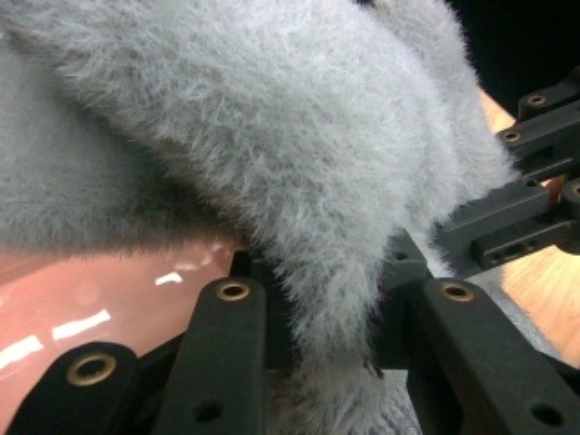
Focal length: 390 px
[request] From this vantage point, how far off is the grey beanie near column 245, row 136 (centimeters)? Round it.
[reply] about 8 cm
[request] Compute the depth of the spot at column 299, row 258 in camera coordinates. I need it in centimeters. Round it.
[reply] about 8 cm
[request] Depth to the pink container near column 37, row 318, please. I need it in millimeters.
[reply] about 236 mm
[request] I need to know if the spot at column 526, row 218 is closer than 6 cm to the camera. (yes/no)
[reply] no
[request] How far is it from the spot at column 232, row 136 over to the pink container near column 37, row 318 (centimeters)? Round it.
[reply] about 23 cm
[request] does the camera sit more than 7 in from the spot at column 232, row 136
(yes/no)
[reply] no
